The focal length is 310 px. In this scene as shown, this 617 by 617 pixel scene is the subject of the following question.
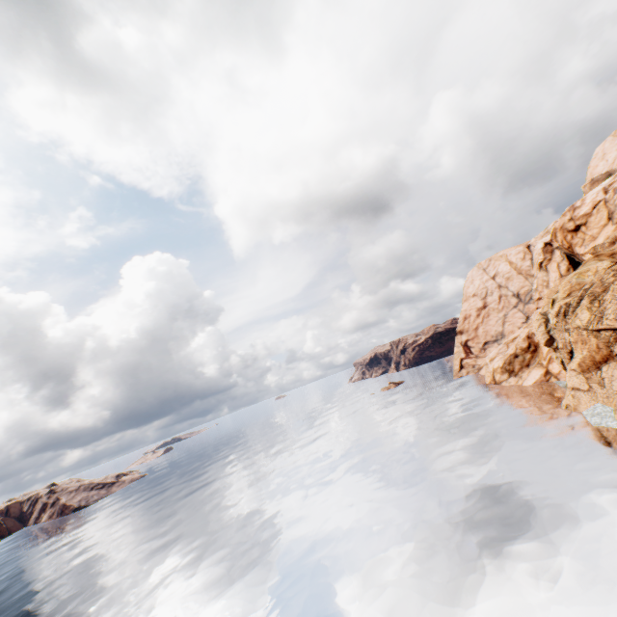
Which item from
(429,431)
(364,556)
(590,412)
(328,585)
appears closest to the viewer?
(328,585)

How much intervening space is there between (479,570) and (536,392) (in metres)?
37.3

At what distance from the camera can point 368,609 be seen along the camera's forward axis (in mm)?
19328

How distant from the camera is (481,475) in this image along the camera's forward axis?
97.6 feet

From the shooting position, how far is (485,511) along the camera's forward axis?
24438 millimetres

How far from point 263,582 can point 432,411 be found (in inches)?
1701

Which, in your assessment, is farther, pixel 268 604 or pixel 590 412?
pixel 590 412

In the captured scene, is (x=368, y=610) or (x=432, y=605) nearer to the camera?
(x=432, y=605)

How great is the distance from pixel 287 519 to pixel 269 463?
3225cm

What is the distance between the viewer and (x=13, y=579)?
53.1m

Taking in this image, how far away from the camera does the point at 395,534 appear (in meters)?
25.8

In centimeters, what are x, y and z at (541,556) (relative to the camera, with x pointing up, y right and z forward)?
(-1482, 1390, 1842)

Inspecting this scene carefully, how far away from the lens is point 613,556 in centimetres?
1675

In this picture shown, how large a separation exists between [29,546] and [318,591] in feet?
309

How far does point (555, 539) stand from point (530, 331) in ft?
153

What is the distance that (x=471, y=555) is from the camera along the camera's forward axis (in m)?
20.5

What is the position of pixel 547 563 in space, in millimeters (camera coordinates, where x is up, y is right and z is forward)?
(-14749, 13801, 17844)

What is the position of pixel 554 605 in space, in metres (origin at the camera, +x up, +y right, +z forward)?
(-14.78, 12.24, 15.34)

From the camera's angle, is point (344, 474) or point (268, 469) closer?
point (344, 474)

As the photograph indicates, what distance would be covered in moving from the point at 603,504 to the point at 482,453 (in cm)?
1404

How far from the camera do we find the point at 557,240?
184 feet

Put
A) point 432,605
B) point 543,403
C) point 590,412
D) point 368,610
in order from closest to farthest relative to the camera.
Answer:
point 432,605, point 368,610, point 590,412, point 543,403

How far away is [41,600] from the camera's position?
131 feet
